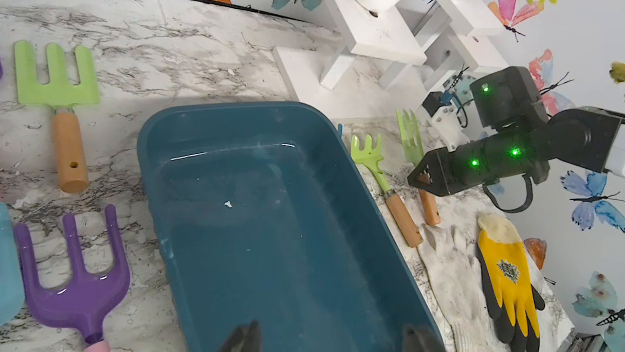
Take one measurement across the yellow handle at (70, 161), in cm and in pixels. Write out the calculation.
Physical span ≈ 8.4 cm
Edges: (64, 109), (75, 193)
Span in the image = √((75 - 64)² + (193 - 109)²) = 85 px
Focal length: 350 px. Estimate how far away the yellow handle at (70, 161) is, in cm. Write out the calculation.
Distance = focal length · physical span / span in the image = 350 · 8.4 / 85 = 34.6 cm
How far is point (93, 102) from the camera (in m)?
0.387
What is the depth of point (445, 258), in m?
0.563
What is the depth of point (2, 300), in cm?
26.3
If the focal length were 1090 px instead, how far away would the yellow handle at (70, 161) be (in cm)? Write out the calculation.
Distance = focal length · physical span / span in the image = 1090 · 8.4 / 85 = 107.7 cm
